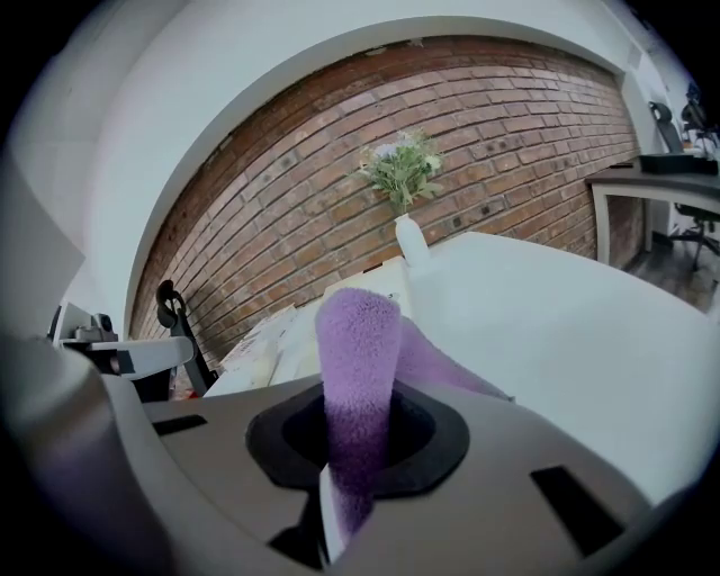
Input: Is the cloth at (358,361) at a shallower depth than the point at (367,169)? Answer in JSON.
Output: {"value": true}
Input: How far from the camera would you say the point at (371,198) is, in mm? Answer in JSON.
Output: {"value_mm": 468}
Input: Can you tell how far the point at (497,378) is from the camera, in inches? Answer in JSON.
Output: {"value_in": 4.0}
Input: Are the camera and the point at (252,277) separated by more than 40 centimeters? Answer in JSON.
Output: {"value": true}
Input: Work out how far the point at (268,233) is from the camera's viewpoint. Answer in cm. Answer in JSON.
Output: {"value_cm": 52.5}
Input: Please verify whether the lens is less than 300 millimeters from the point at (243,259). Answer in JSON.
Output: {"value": false}
